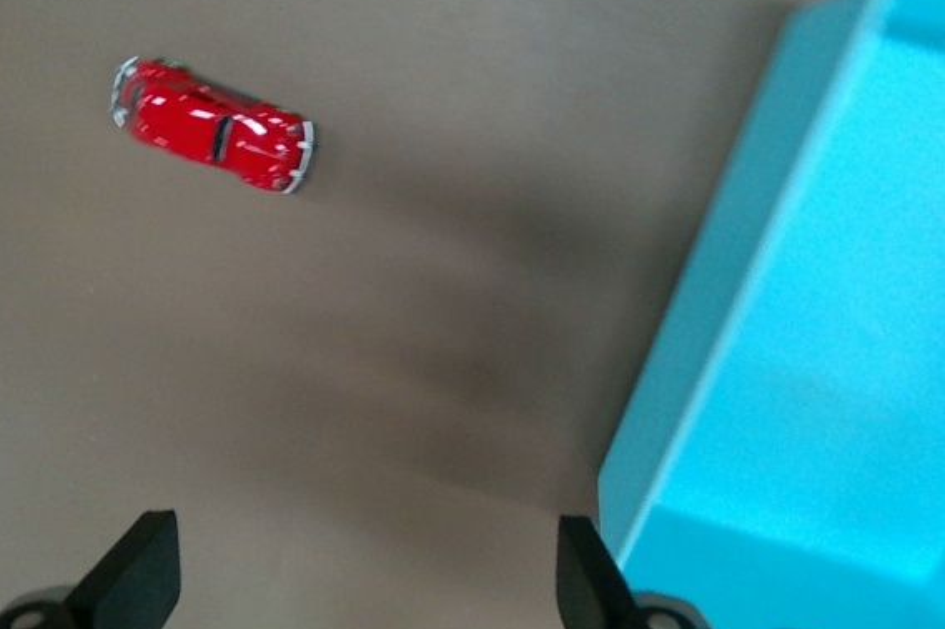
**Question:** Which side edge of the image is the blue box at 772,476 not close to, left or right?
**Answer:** Left.

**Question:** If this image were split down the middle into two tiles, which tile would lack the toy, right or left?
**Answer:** Right.

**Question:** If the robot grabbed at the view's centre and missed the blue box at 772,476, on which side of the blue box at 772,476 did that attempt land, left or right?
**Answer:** Left.

